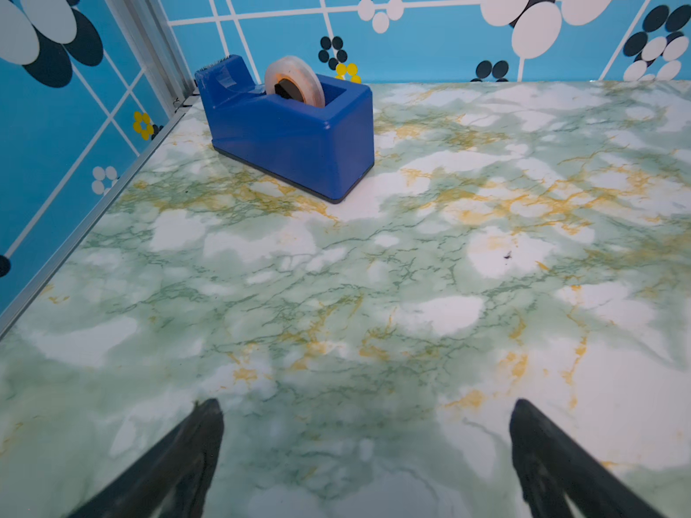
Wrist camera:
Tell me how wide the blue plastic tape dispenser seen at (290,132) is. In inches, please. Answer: 3.8 inches wide.
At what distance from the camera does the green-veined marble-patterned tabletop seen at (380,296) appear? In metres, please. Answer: The camera is 0.200 metres from the green-veined marble-patterned tabletop seen at (380,296).
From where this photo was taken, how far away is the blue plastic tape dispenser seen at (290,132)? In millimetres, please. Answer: The depth is 232 millimetres.
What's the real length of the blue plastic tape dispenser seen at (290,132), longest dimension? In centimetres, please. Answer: I'd guess 17.6 centimetres.
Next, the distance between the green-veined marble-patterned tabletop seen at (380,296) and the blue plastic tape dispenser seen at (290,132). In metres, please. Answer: 0.138 metres or so.
